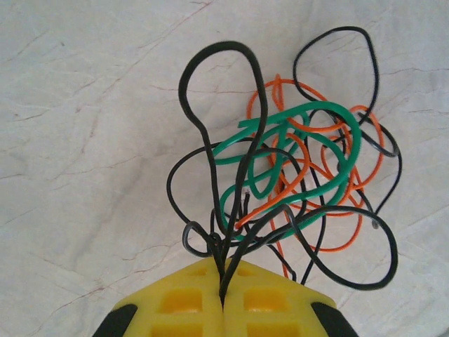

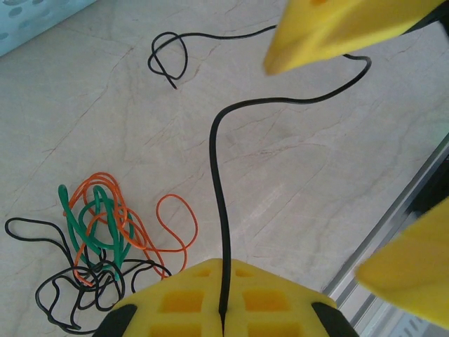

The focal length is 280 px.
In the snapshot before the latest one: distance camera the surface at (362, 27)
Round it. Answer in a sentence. I'd estimate 14 cm.
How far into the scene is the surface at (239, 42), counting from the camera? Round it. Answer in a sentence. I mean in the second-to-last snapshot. It's 13 cm away.
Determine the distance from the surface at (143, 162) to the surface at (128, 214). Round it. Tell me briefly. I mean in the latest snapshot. Around 4 cm, point to point.
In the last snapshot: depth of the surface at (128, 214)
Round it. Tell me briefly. Close to 21 cm.
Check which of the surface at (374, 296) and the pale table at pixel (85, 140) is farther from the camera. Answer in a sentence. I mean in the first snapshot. The surface at (374, 296) is deeper.
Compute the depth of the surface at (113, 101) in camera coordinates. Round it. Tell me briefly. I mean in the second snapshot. Approximately 21 cm.
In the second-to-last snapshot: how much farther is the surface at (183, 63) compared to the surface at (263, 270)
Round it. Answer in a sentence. I'd say 5 cm.
